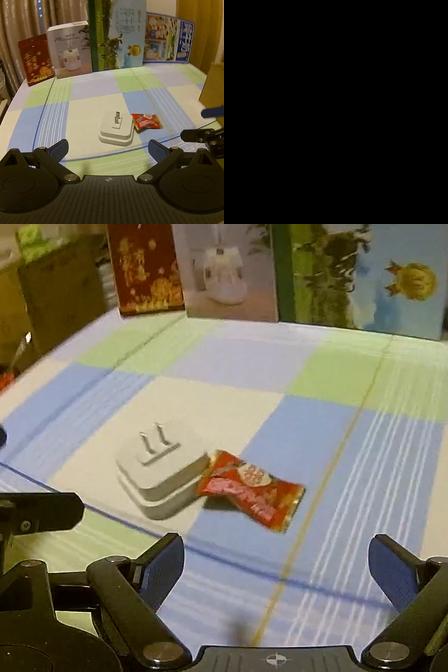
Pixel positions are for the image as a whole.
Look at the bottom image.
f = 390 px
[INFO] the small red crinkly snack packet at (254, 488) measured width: 32 millimeters
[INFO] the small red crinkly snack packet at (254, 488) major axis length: 65 millimeters
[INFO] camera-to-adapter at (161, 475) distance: 248 millimeters
